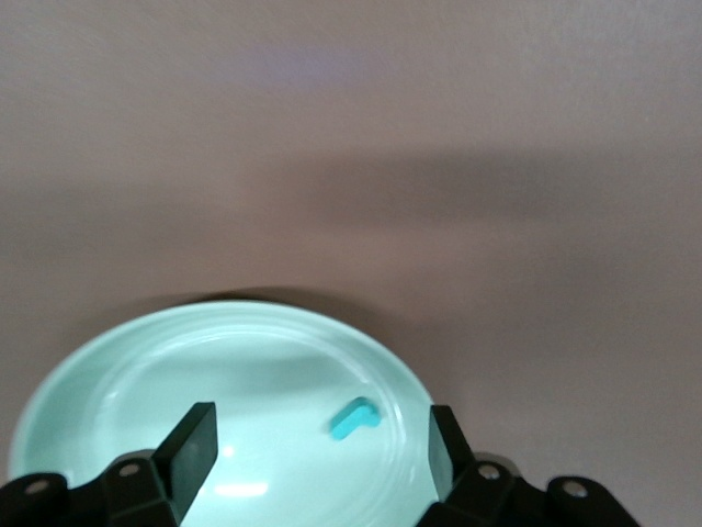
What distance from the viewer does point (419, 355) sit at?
215 mm

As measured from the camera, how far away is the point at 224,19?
15.8cm

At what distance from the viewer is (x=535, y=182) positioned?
0.191m

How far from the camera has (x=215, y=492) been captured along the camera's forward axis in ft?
0.743

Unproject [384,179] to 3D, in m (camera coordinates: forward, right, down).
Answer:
(0.184, 0.013, -0.037)

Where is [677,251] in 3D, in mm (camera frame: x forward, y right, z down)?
(211, 162, -7)

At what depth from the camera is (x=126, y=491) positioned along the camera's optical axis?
10.1 cm

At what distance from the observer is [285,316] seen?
18.2 centimetres

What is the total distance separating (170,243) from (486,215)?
0.141 m

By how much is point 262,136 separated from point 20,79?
9.1cm

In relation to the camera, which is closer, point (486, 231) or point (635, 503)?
point (486, 231)

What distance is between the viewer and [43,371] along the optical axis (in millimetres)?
198

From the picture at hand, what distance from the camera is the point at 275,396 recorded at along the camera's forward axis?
0.691 ft

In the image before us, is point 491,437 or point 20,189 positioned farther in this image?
point 491,437

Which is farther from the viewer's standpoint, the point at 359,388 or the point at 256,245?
the point at 359,388

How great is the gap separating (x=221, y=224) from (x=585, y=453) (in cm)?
24.3

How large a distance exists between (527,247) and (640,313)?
0.256 feet

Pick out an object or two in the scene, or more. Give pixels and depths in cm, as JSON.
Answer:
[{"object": "green plate", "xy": [122, 384], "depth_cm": 19.6}]
